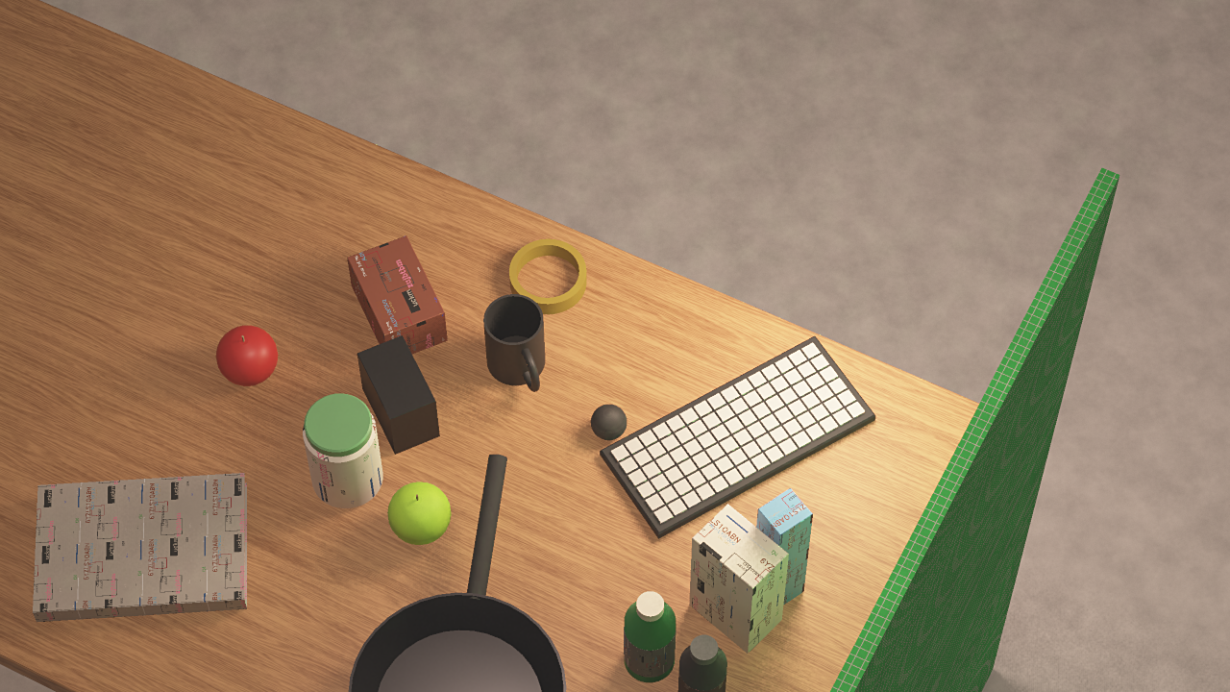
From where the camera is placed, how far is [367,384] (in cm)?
336.3

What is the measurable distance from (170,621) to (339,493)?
9.41 inches

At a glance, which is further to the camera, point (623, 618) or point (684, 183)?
point (684, 183)

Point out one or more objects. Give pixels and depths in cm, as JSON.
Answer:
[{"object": "bottle", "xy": [702, 666], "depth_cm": 310.1}]

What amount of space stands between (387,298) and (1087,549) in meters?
1.189

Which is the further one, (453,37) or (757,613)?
(453,37)

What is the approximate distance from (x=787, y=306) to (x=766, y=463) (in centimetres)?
94.9

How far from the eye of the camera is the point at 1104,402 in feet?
13.716

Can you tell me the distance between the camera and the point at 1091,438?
4.149 metres

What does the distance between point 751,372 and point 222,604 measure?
2.225 ft

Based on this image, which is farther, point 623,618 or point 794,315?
point 794,315

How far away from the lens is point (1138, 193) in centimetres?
437.1

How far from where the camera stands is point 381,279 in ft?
11.221

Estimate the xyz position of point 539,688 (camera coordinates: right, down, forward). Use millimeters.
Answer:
(-84, 382, 3210)

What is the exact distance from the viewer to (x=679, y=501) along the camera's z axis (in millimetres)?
3318

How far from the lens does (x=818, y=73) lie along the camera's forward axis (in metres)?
4.490

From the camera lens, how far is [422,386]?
3321 mm

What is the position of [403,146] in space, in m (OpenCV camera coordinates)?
(-0.325, -0.306, 4.421)
